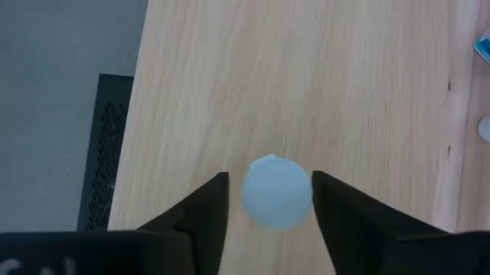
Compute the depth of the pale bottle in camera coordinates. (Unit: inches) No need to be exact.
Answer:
Approximately 4 in
